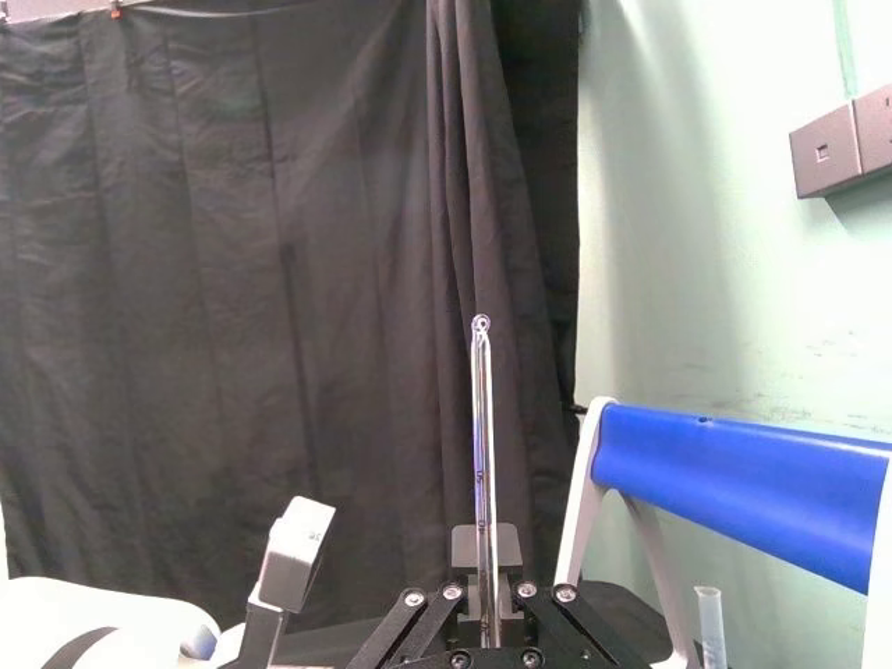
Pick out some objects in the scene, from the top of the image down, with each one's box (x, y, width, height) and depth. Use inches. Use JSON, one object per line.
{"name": "black curtain", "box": [0, 0, 571, 626], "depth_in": 46.2}
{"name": "black curtain", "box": [492, 0, 89, 449], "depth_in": 45.5}
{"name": "gray wall socket", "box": [790, 103, 73, 95], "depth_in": 25.1}
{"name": "blue and white chair", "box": [555, 397, 337, 272], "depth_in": 10.7}
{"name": "blue and white chair", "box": [0, 509, 220, 160], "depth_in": 13.8}
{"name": "clear plastic tube", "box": [694, 585, 34, 84], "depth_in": 16.3}

